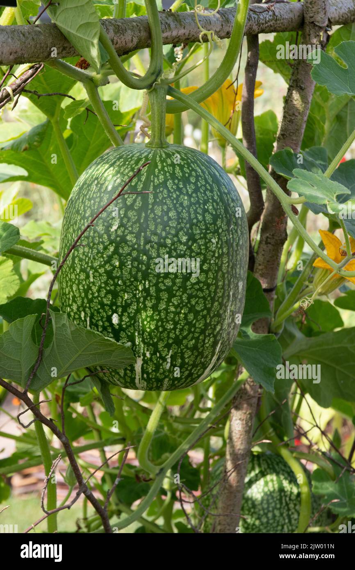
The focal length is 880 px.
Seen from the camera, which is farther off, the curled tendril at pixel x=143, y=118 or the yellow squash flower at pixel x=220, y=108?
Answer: the yellow squash flower
